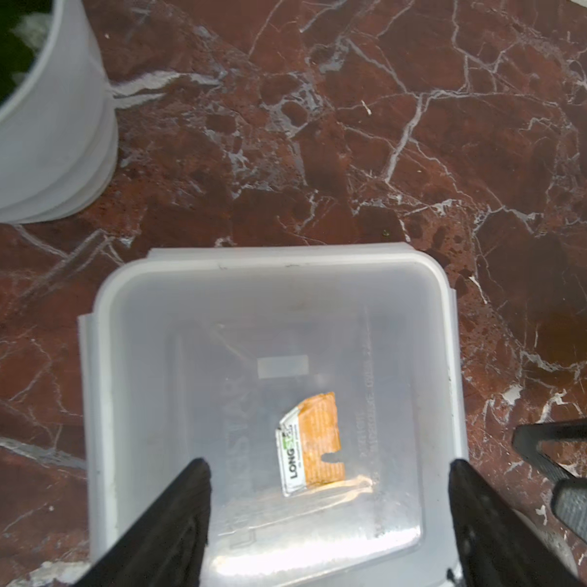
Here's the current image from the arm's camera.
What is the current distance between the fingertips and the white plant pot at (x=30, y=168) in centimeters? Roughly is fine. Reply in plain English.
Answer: Distance from the fingertips to the white plant pot: 15 cm.
